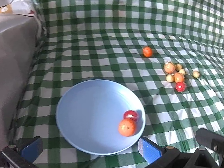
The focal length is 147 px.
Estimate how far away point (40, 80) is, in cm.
39.4
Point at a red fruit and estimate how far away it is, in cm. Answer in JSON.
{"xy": [131, 115], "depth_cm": 30.5}
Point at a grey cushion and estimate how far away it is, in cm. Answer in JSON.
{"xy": [9, 66], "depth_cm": 28.7}
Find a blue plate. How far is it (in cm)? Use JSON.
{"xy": [80, 109], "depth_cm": 33.6}
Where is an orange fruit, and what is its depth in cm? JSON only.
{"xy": [126, 127], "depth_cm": 28.7}
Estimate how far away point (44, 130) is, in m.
0.302
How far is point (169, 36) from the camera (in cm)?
56.2
